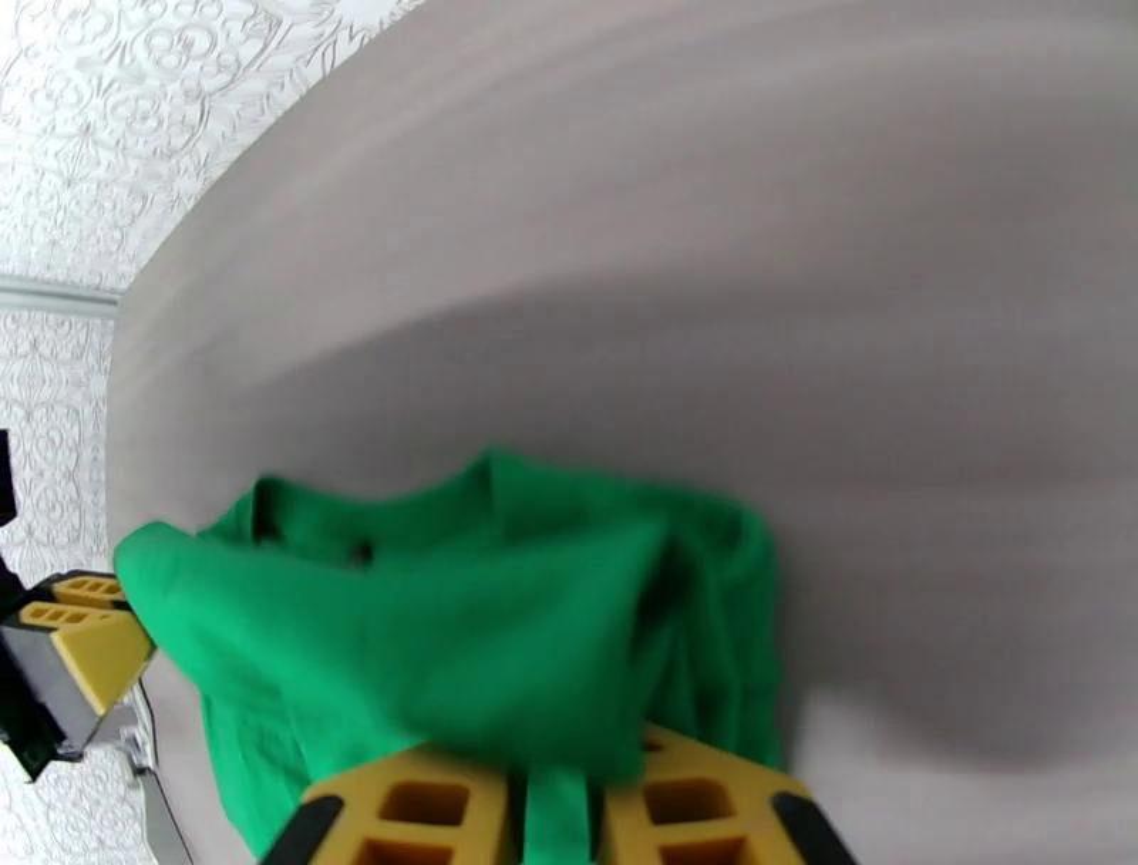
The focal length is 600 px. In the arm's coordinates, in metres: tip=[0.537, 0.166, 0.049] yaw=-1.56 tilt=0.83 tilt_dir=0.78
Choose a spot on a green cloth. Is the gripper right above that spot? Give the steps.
Green cloth: at (515, 611)
Going straight down, the gripper lands at: (671, 685)
Error right in the image ≈ -0.005 m
Error up in the image ≈ 0.023 m
Image right, in the arm's axes = (cos(yaw), sin(yaw)) = (cos(-1.56), sin(-1.56)) = (0.011, -1.000)
Image up, in the arm's axes = (-sin(yaw), cos(yaw)) = (1.000, 0.011)
Move = error right * image right + error up * image up = -0.005 * (0.011, -1.000) + 0.023 * (1.000, 0.011) = (0.023, 0.005) m
Goal = tip + move = (0.537, 0.166) + (0.023, 0.005) = (0.560, 0.171) m
Distance to move = sqrt(0.023^2 + 0.005^2) = 0.024 m
Lined up (within 0.02 m)? 0.024 >= 0.02, so no
